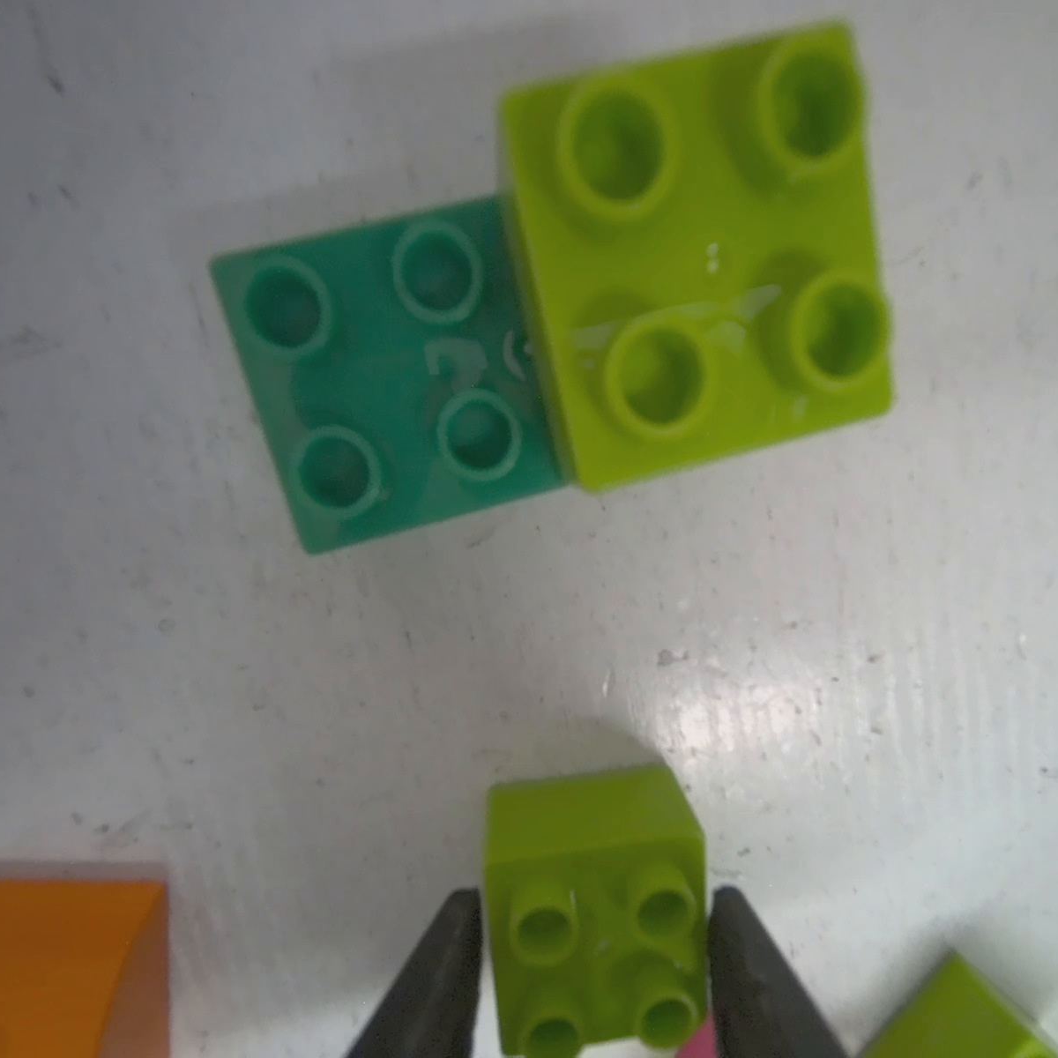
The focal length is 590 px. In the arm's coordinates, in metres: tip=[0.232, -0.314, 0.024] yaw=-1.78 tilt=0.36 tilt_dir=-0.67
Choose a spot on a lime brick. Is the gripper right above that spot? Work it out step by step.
Lime brick: at (592, 843)
Where the gripper would land: (567, 904)
Offset right in the picture ≈ 0.002 m
Offset up in the picture ≈ 0.016 m
Picture right, in the arm's axes = (cos(yaw), sin(yaw)) = (cos(-1.78), sin(-1.78)) = (-0.208, -0.978)
Picture up, in the arm's axes = (-sin(yaw), cos(yaw)) = (0.978, -0.208)
Move = offset right · picture right + offset up · picture up = 0.002 · (-0.208, -0.978) + 0.016 · (0.978, -0.208) = (0.015, -0.005) m
Target = tip + move = (0.232, -0.314) + (0.015, -0.005) = (0.247, -0.319) m
Distance to move = √(0.015² + (-0.005)²) = 0.016 m
Lined up (within 0.02 m)? 0.016 < 0.02, so yes
